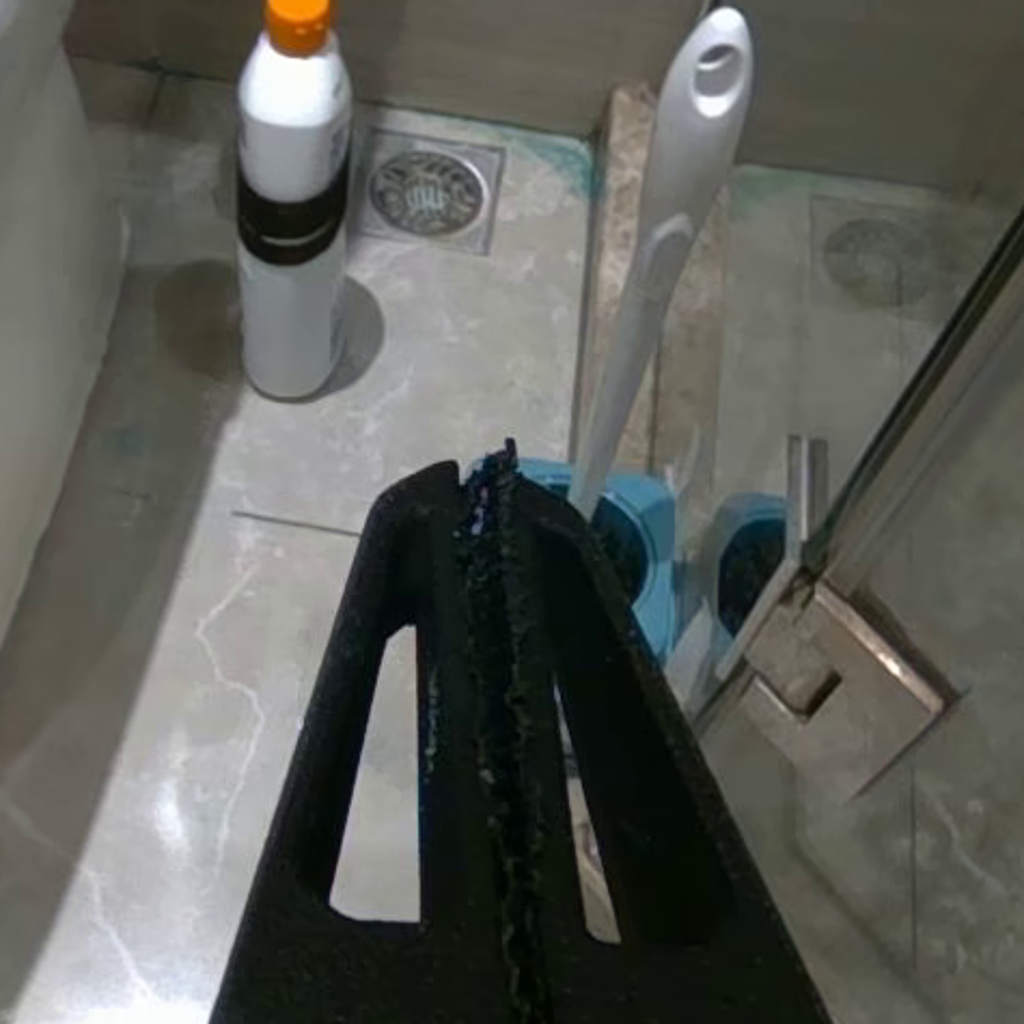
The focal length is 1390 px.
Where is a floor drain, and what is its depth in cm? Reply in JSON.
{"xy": [430, 175], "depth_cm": 90.7}
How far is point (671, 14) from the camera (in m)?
0.838
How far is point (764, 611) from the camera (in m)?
0.464
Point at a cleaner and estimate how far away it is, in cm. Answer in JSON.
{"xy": [296, 78], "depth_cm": 65.7}
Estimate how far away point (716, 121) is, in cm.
42.0
